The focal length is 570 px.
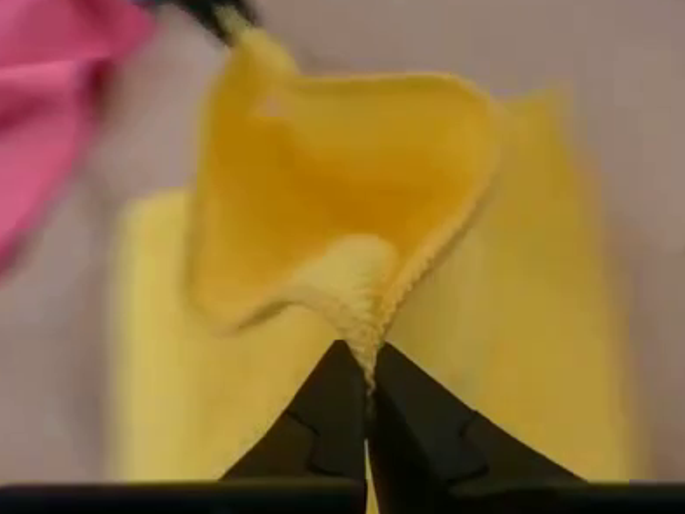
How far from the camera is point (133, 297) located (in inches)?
10.34

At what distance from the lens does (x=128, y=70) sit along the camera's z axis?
0.324 m

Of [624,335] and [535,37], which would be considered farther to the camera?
[535,37]

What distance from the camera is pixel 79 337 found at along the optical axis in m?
0.271

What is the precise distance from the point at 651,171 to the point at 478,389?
0.088 m

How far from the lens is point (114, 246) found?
11.05 inches

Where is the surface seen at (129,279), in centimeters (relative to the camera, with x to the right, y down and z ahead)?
(-10.3, 1.1, 26.8)

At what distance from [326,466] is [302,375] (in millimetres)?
153

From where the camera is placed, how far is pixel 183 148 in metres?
0.281

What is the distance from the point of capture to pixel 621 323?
0.563 feet

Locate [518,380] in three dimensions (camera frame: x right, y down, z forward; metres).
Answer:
(0.055, 0.039, 0.178)

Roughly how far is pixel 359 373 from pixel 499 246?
12.0cm

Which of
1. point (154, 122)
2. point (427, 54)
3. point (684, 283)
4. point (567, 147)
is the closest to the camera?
point (684, 283)

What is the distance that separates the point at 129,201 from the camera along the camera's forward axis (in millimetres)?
286

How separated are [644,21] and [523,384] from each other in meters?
0.132

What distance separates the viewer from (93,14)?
30.7 centimetres

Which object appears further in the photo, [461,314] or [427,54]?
[427,54]
